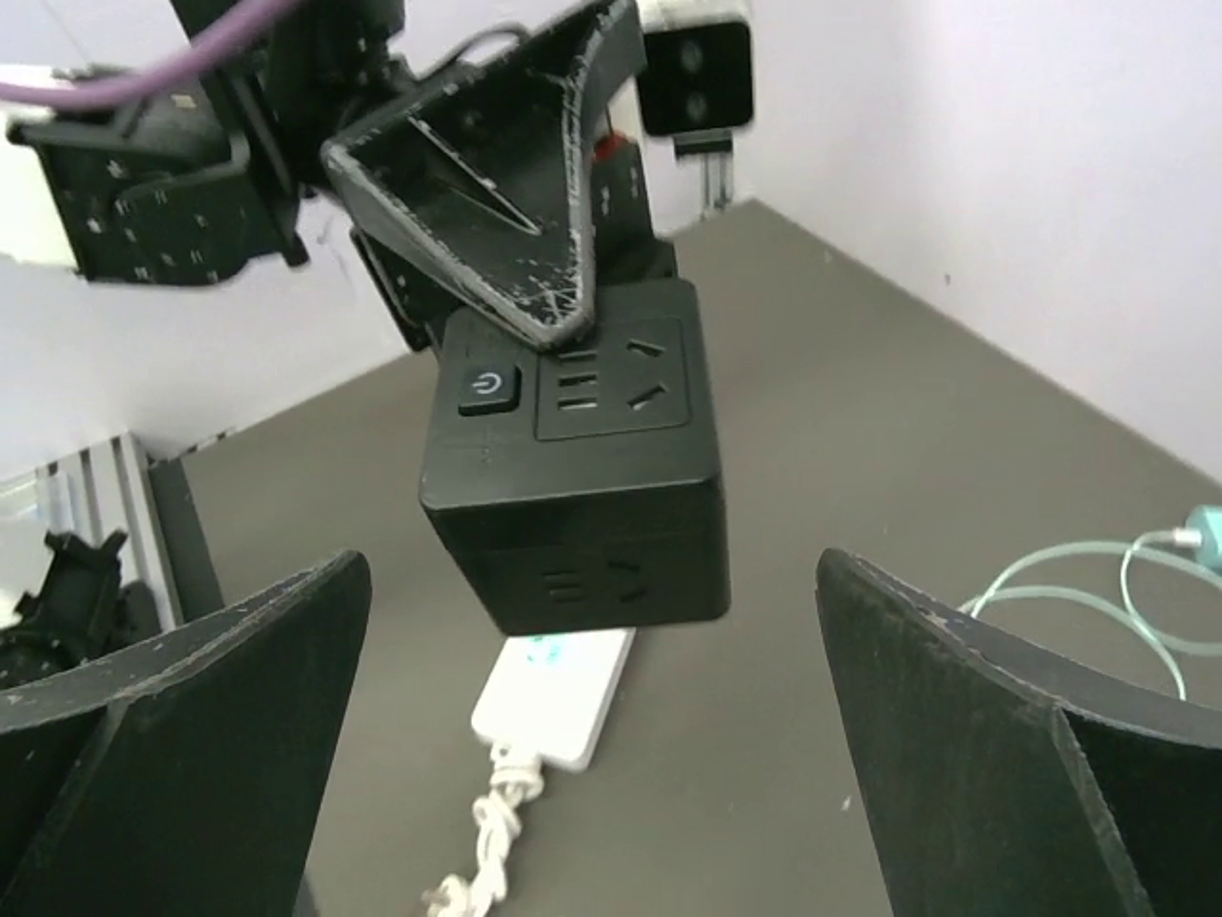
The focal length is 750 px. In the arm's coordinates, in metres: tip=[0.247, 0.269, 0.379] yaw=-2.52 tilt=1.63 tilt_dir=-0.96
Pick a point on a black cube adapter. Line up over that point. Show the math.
Black cube adapter: at (575, 501)
Going straight down, the gripper lands at: (592, 566)
Offset right in the picture ≈ -0.002 m
Offset up in the picture ≈ 0.005 m
Picture right, in the arm's axes = (cos(yaw), sin(yaw)) = (cos(-2.52), sin(-2.52)) = (-0.813, -0.582)
Picture up, in the arm's axes = (-sin(yaw), cos(yaw)) = (0.582, -0.813)
Move = offset right × picture right + offset up × picture up = -0.002 × (-0.813, -0.582) + 0.005 × (0.582, -0.813) = (0.005, -0.003) m
New position = tip + move = (0.247, 0.269) + (0.005, -0.003) = (0.252, 0.266) m
Length of the move = √(0.005² + (-0.003)²) = 0.006 m
Lined up before moving (within 0.02 m)? 0.006 < 0.02, so yes
